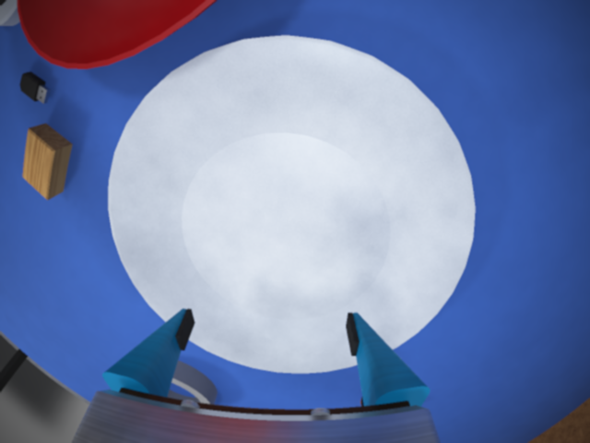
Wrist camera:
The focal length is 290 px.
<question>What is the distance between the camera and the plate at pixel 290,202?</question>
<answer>around 17.4 centimeters</answer>
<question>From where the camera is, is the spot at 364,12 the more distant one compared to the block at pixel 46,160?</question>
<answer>no</answer>
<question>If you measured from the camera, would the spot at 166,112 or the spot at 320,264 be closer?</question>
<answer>the spot at 166,112</answer>
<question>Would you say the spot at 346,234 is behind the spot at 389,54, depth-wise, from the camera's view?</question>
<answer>yes</answer>
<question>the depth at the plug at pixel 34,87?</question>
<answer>around 14.1 centimeters</answer>
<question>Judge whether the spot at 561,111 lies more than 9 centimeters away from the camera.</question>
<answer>yes</answer>
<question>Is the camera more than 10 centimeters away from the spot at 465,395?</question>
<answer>yes</answer>
